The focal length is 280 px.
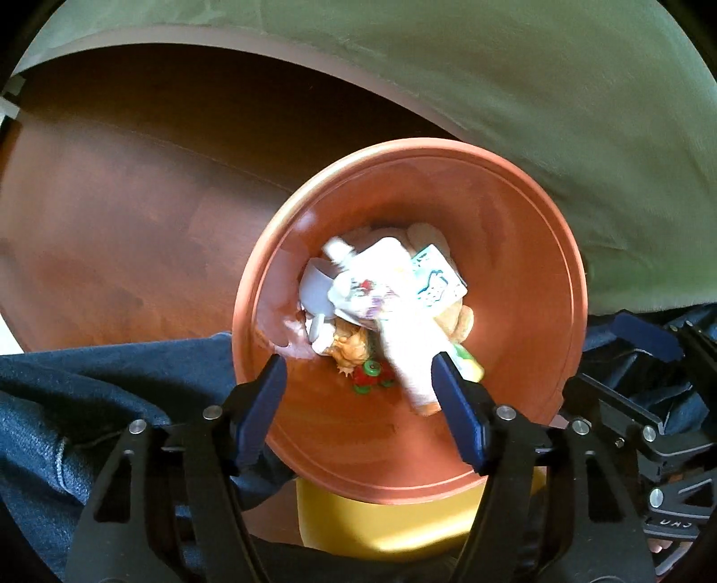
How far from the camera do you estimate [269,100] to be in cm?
33.3

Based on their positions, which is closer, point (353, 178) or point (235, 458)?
point (235, 458)

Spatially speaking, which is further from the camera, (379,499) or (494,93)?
(379,499)

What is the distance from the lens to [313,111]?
346 millimetres

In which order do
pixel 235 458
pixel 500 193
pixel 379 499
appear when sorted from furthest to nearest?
pixel 500 193 > pixel 379 499 > pixel 235 458

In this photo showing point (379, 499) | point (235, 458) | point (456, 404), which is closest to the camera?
point (235, 458)

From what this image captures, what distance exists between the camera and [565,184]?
14.8cm

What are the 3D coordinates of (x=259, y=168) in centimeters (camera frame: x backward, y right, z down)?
(-34.7, -14.3, -17.6)

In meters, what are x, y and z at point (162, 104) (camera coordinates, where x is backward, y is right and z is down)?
(-0.302, -0.345, -0.327)

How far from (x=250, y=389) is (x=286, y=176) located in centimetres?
33.8

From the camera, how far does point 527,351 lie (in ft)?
0.699

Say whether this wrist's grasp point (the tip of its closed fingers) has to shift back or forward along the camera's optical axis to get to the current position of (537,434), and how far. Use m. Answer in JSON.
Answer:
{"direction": "back", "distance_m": 0.067}

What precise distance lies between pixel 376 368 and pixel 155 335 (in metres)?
0.352

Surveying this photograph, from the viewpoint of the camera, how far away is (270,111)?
1.105ft

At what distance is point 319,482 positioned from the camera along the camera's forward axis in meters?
0.131

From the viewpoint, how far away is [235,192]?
13.65 inches

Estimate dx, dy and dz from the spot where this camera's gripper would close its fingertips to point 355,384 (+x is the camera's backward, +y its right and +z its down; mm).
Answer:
(-142, -5, 60)

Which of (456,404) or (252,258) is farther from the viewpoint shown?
(252,258)

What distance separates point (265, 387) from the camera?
0.301ft

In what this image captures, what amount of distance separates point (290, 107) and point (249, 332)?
370 millimetres

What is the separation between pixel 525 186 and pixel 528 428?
5.49 inches

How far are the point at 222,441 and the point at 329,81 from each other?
465 mm

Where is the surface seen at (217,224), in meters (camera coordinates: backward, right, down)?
(-0.348, -0.204, -0.095)

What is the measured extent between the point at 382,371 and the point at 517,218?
0.195 m

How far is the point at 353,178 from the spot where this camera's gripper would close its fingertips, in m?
0.097

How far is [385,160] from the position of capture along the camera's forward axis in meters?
0.134

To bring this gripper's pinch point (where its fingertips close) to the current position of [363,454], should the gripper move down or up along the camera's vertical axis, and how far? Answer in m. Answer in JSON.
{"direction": "down", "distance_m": 0.084}
